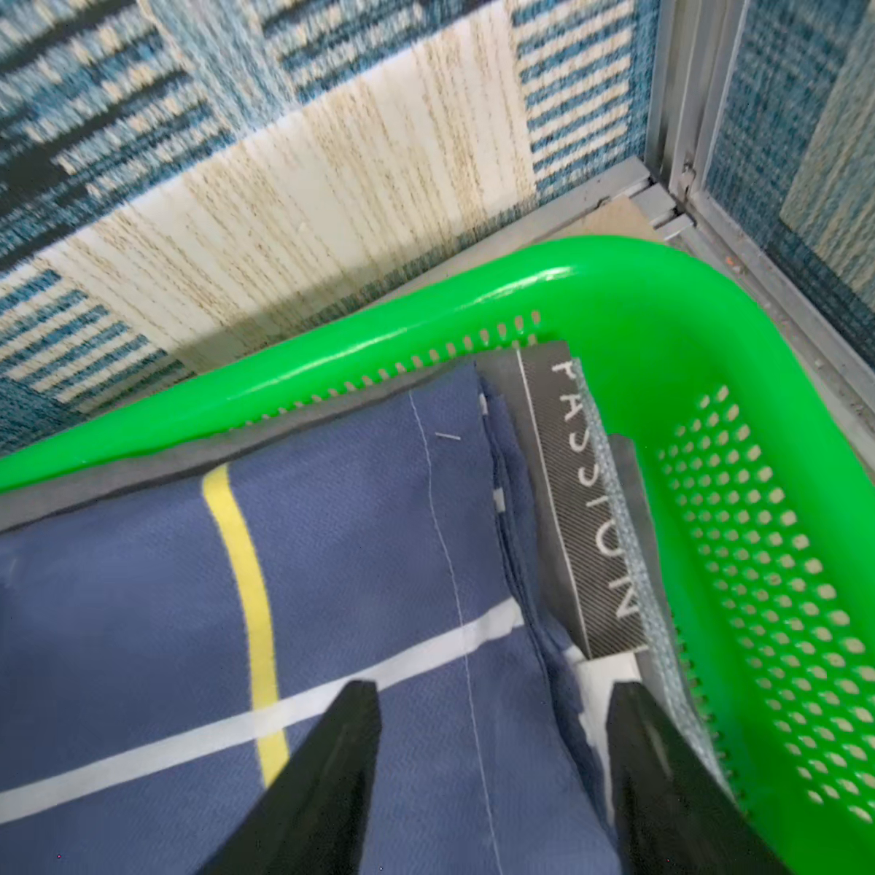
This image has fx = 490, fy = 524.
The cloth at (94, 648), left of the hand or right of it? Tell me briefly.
Left!
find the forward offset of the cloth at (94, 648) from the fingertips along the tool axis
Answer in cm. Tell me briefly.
It's 5.9 centimetres.
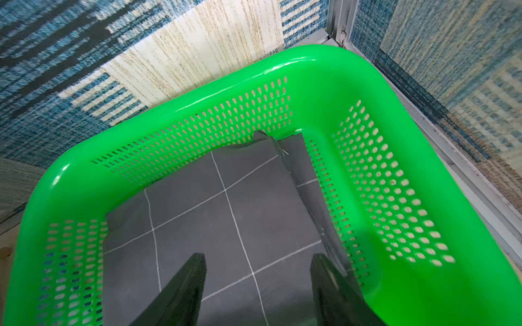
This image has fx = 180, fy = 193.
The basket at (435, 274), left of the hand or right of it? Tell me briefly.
Right!
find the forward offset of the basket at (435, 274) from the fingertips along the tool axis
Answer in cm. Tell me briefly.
It's 2.4 centimetres.
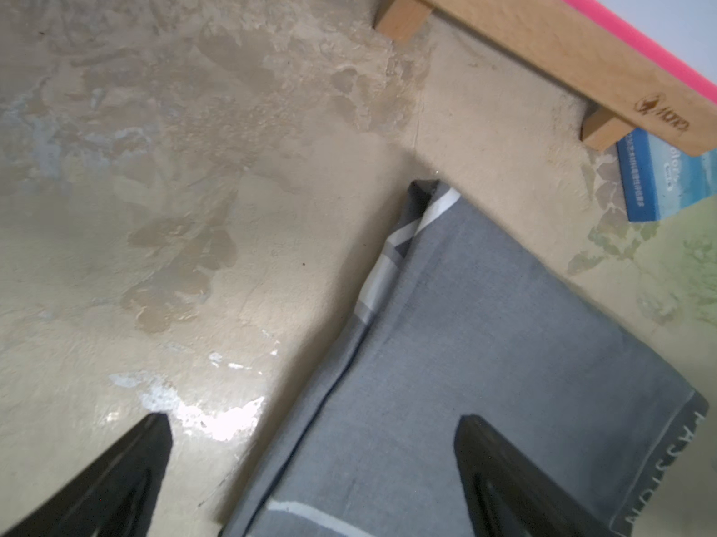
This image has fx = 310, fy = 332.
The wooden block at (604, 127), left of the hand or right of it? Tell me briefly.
Right!
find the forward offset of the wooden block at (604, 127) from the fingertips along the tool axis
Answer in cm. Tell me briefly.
It's 14.2 centimetres.
